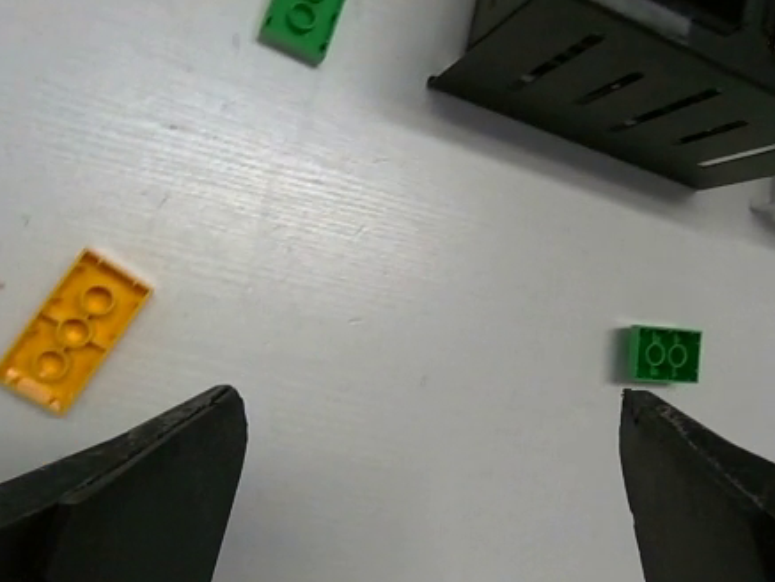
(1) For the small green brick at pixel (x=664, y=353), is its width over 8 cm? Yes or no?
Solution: No.
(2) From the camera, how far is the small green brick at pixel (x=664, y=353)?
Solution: The depth is 404 mm.
